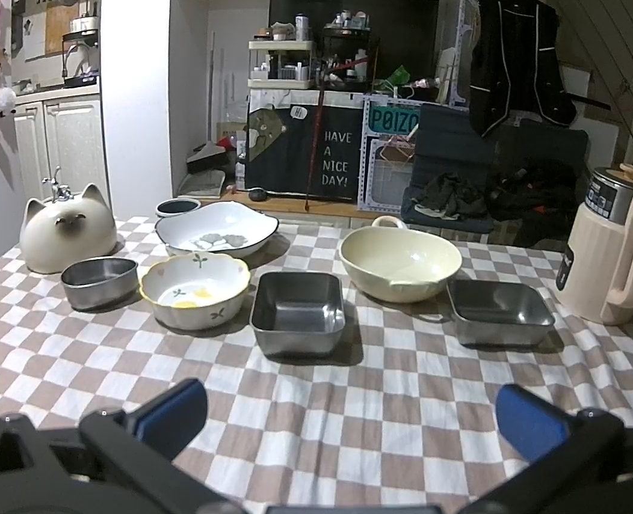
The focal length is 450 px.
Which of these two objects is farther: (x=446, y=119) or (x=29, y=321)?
(x=446, y=119)

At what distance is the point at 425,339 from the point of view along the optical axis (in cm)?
54.6

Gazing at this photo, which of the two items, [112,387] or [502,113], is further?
[502,113]

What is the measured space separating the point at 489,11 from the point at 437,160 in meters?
0.80

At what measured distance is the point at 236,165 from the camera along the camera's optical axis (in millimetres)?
2546

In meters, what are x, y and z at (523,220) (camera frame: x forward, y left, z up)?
(1.864, -0.925, 0.172)

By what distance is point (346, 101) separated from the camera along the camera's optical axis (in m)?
2.19

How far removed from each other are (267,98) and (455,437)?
7.092 ft

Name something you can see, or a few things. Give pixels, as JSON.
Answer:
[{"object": "small dark bowl", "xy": [177, 207]}]

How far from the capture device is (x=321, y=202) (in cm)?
243.9

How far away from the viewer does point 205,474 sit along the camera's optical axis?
34.9 cm

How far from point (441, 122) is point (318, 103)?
63.6cm

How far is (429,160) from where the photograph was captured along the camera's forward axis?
2.08 metres

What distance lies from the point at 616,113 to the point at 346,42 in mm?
1504

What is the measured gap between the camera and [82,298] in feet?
1.81

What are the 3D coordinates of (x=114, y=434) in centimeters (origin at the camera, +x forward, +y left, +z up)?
(7.8, 4.1, -3.4)

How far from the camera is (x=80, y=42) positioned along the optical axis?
2.23m

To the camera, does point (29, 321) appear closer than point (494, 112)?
Yes
